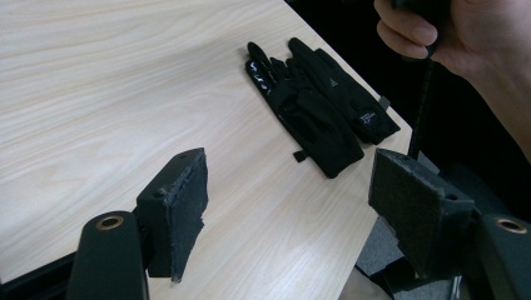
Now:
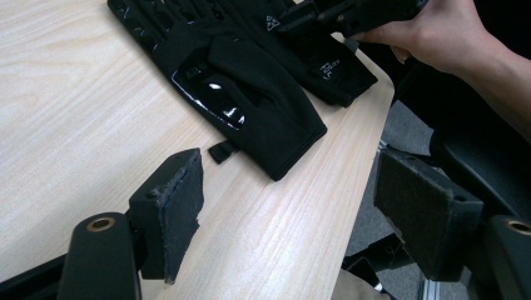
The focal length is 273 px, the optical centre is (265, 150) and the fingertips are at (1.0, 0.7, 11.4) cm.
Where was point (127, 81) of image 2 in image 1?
[253, 109]
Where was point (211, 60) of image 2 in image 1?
[297, 103]
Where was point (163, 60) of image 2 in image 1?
[271, 99]
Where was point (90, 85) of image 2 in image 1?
[236, 108]
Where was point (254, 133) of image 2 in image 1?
[320, 148]
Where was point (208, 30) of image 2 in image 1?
[296, 85]
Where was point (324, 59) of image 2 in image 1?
[366, 110]
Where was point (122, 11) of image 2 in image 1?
[253, 70]
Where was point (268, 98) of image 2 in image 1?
[328, 129]
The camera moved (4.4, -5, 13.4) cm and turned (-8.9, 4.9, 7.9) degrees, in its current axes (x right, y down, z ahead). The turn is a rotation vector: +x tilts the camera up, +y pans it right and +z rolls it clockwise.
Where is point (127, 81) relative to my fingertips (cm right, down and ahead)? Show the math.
Same point in image 1: (253, 109)
Lens distortion: small
Corrected for the turn = (253, 109) rotated by (8.9, -4.9, -7.9) degrees = (220, 68)
Parallax in x = 220 - 127 = 93 px
Pixels from centre = 220 - 265 = -45 px
Depth = (focal length · move right - pixels from centre · move ahead) / parallax = (273 · 4.4 - (-45) · 13.4) / 93 = (1201.2 - (-603)) / 93 = 1804.2 / 93 = 19.4 cm
Right of the camera = (x - centre x) · depth / focal length = (127 - 265) · 19.4 / 273 = -9.8 cm
Down from the camera = (y - centre y) · depth / focal length = (81 - 150) · 19.4 / 273 = -4.9 cm
From the fingertips = (right, down, depth) - fingertips = (-9.8, -4.9, 19.4) - (1.0, 0.7, 11.4) = (-10.8, -5.6, 8.0) cm
Between the fingers? no
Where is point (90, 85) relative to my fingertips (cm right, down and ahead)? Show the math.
Same point in image 1: (236, 108)
Lens distortion: small
Corrected for the turn = (236, 108) rotated by (8.9, -4.9, -7.9) degrees = (202, 69)
Parallax in x = 202 - 90 = 112 px
Pixels from centre = 202 - 265 = -63 px
Depth = (focal length · move right - pixels from centre · move ahead) / parallax = (273 · 4.4 - (-63) · 13.4) / 112 = (1201.2 - (-844.2)) / 112 = 2045.4 / 112 = 18.3 cm
Right of the camera = (x - centre x) · depth / focal length = (90 - 265) · 18.3 / 273 = -11.7 cm
Down from the camera = (y - centre y) · depth / focal length = (85 - 150) · 18.3 / 273 = -4.4 cm
From the fingertips = (right, down, depth) - fingertips = (-11.7, -4.4, 18.3) - (1.0, 0.7, 11.4) = (-12.7, -5.1, 6.9) cm
Between the fingers? no
